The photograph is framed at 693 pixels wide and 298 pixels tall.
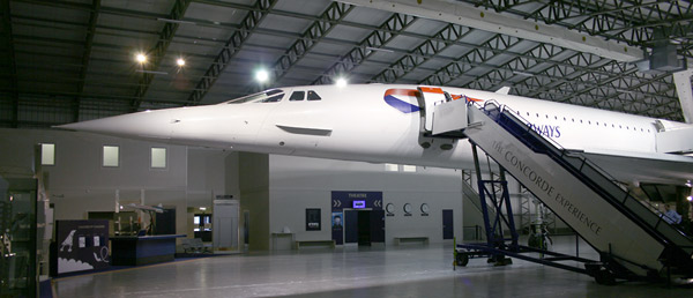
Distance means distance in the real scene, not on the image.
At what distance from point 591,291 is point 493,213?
837 inches

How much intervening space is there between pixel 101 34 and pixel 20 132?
5.09 metres

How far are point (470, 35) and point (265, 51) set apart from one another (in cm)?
885

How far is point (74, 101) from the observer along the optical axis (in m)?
28.8

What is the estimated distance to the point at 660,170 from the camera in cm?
1393

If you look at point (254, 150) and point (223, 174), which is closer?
point (254, 150)

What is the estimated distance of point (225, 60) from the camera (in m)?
23.7

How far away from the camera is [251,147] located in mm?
10062

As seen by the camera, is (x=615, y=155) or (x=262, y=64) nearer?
(x=615, y=155)

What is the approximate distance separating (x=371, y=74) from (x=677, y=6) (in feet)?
44.0

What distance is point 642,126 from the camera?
50.7ft

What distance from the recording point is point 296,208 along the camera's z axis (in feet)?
72.6

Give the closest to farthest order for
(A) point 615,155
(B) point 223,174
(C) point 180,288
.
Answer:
1. (C) point 180,288
2. (A) point 615,155
3. (B) point 223,174

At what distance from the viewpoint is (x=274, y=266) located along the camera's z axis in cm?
1389

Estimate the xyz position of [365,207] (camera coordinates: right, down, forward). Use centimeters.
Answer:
(82, 252, 2328)

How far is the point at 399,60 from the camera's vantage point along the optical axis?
83.7 ft

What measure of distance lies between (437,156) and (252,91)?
59.6ft

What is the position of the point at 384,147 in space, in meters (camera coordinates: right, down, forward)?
(0.78, -0.04, 11.18)

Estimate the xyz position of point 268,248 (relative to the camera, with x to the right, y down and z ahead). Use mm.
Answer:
(-3155, 4042, 21766)

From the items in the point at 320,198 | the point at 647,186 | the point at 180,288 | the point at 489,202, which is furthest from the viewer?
the point at 489,202

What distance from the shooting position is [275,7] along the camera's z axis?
62.7ft

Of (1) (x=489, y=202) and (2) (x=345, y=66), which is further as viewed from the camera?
(1) (x=489, y=202)

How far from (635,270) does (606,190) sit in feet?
4.71
